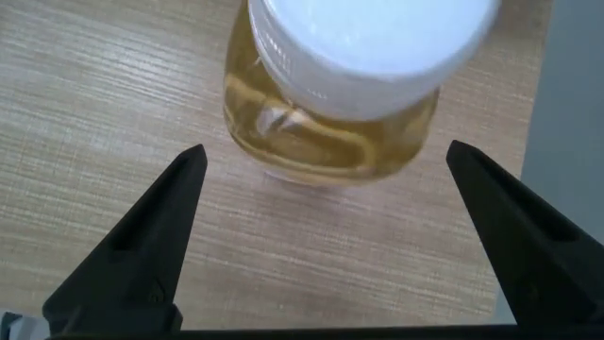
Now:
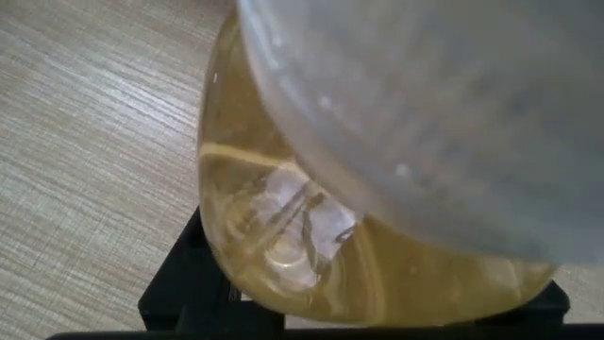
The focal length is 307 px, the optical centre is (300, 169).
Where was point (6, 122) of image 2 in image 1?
out of view
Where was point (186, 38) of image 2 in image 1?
out of view
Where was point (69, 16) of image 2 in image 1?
out of view
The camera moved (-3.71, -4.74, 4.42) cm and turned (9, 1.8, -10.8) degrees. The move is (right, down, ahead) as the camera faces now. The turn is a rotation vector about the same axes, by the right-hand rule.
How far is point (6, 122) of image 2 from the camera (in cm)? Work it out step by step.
In image 1: out of view, so can't triangulate
Depth by eye ≈ 19.5 cm
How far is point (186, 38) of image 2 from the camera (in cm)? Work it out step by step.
In image 1: out of view, so can't triangulate
Depth by eye ≈ 22.4 cm
